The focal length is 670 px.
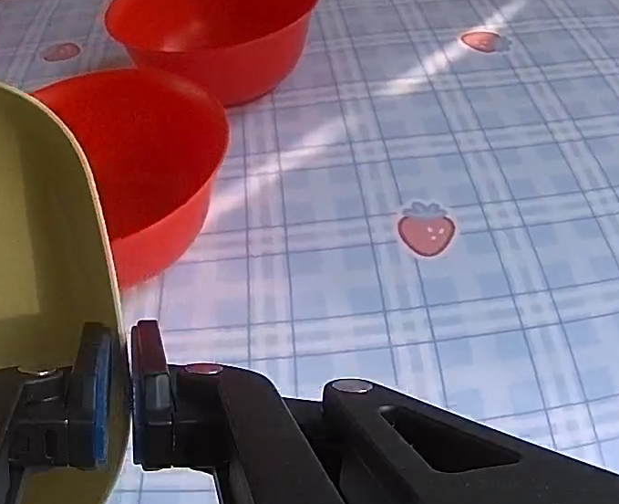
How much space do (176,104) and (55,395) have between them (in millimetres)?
213

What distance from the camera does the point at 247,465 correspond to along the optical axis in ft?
0.243

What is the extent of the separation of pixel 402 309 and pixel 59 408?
7.21 inches

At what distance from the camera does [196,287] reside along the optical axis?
0.274 metres

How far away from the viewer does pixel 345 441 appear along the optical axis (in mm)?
86

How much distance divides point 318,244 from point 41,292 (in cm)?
14.2

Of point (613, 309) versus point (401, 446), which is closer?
point (401, 446)

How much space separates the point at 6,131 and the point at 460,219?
0.193 m

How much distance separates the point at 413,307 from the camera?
26.2 cm

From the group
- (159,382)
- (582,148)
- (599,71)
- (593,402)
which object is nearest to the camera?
(159,382)

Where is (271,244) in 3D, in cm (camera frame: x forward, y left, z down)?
(28.8, 1.6, -0.3)

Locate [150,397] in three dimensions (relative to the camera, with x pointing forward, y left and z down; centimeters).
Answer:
(10.0, 2.3, 2.2)

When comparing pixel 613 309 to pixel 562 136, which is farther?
pixel 562 136

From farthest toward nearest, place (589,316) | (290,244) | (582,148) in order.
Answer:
(582,148)
(290,244)
(589,316)

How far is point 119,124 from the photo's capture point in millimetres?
301

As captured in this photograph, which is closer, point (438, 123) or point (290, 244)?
point (290, 244)

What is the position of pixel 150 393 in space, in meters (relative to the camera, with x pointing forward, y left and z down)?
(0.101, 0.023, 0.022)

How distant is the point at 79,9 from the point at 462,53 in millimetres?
279

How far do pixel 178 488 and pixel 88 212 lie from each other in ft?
0.343

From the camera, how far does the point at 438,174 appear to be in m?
0.312

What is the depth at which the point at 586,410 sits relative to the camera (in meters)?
0.227

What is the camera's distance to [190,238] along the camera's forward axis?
0.866ft

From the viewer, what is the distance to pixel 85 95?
29.6cm
